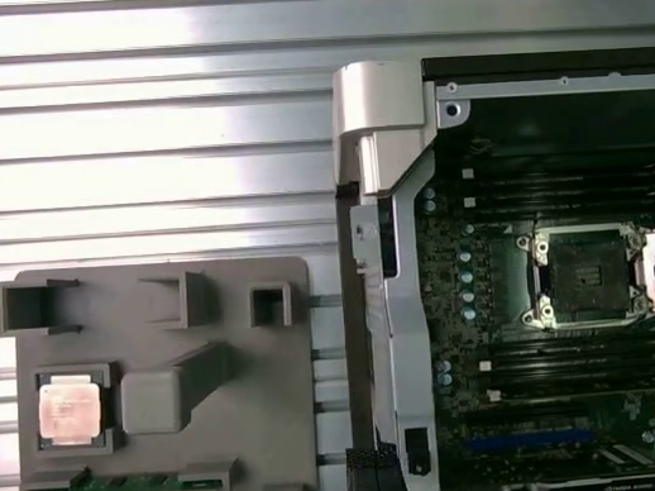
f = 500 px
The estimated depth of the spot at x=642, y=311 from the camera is 13.9 inches.
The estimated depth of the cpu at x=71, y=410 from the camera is 14.0 inches.
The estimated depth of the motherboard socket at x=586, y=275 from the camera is 14.1 inches.
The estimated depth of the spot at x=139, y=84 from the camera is 15.6 inches.
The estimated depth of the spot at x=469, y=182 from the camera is 13.9 inches.
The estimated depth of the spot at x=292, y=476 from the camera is 14.3 inches.
